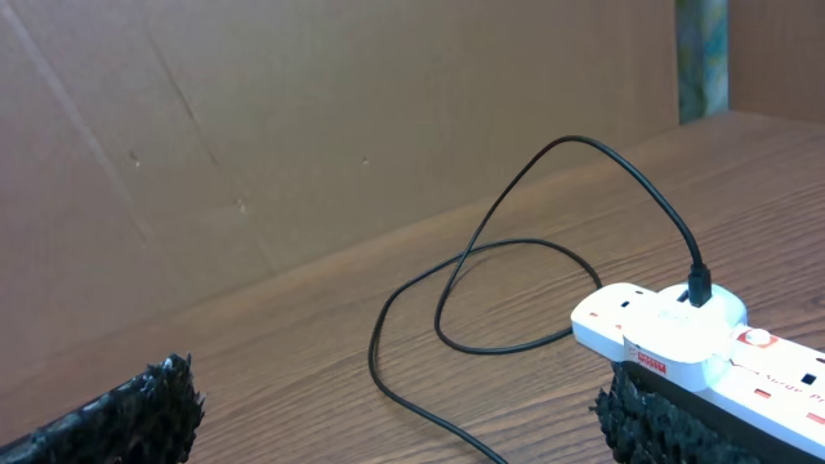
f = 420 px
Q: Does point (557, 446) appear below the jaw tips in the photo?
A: yes
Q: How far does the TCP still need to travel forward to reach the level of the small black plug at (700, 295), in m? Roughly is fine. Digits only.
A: 0.13
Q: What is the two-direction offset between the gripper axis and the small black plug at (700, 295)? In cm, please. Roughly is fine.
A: right 17, down 6
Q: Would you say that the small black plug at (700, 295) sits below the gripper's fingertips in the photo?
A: no
